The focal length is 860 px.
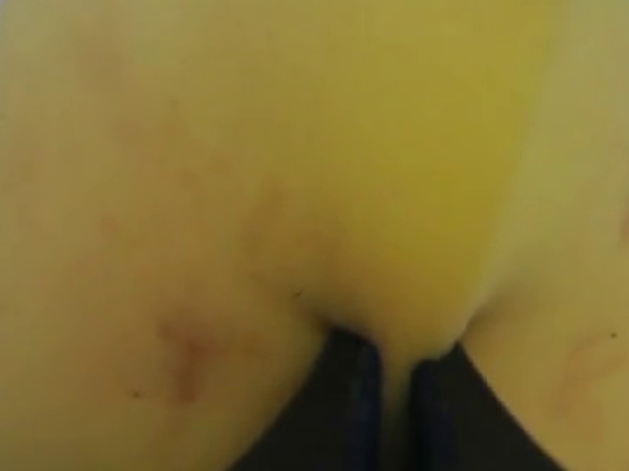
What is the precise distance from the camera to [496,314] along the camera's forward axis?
5.20 inches

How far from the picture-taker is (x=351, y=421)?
9.1 centimetres

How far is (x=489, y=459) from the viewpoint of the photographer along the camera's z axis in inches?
3.24

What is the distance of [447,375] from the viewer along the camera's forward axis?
0.333ft

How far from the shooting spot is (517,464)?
0.081m

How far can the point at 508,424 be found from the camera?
89mm

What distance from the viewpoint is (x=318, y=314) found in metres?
0.134

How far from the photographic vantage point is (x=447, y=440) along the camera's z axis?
8.6cm
